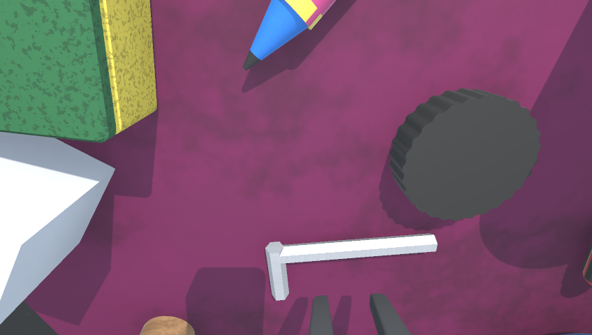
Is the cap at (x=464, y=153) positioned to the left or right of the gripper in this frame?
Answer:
Right
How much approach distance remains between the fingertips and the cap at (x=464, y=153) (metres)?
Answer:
0.010 metres
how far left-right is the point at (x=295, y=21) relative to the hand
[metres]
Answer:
Left by 0.023 metres
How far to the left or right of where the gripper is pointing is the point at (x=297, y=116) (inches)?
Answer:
Left by 0.9 inches
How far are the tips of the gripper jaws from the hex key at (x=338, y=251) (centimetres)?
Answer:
2.2 centimetres
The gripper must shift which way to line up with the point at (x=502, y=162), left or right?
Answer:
Right
